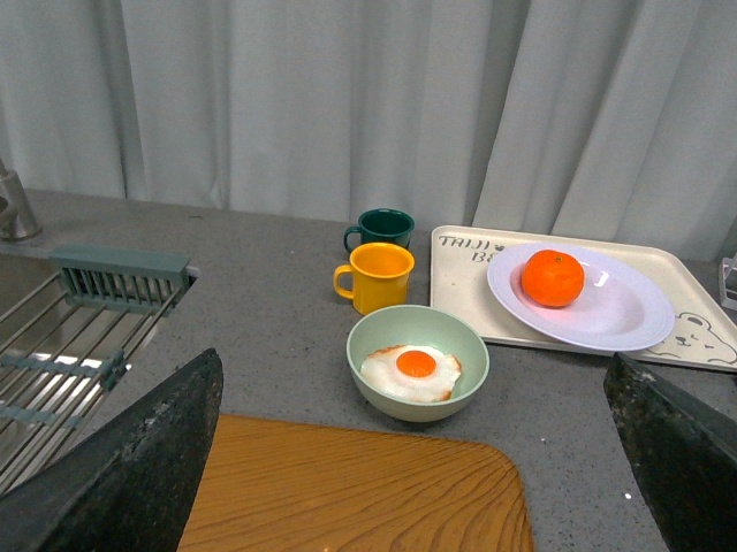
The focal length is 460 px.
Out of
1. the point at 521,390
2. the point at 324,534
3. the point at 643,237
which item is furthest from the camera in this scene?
the point at 643,237

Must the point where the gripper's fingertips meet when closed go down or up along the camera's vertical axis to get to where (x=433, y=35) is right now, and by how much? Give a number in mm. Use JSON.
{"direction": "up", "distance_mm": 343}

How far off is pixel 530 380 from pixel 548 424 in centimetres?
6.0

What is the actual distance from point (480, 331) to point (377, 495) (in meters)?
0.26

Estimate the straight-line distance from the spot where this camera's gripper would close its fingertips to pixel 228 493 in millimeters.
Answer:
309

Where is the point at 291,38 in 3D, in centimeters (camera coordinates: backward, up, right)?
(-62.5, 33.5, -10.4)

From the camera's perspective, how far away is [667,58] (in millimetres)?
569

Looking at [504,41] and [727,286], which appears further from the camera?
[727,286]

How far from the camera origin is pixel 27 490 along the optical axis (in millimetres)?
61

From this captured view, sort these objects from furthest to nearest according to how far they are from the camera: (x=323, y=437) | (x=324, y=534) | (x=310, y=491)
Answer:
(x=323, y=437)
(x=310, y=491)
(x=324, y=534)

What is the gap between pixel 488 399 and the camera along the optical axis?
46.2 centimetres

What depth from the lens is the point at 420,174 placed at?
710 mm

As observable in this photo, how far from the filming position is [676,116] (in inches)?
24.41

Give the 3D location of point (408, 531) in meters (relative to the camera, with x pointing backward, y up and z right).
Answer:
(-0.333, -0.182, 0.029)

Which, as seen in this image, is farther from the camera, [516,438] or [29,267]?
[29,267]

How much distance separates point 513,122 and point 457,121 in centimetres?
7.6

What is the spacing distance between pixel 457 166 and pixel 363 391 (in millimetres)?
418

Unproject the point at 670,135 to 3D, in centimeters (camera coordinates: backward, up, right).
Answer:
(-63.4, 20.6, 42.2)

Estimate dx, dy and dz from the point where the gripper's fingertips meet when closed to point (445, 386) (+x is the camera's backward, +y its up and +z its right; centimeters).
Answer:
(-33.5, -8.1, 6.3)

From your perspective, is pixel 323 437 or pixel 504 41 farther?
pixel 504 41

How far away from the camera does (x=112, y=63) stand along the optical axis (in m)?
0.70

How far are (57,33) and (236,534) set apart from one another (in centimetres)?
73.1

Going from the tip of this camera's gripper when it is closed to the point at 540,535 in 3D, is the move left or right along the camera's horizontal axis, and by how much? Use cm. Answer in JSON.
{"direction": "right", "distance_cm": 12.1}

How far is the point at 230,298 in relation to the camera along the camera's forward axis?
584mm

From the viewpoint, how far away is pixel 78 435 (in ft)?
1.33

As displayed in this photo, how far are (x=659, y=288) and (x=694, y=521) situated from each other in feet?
2.24

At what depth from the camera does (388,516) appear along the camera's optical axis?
341mm
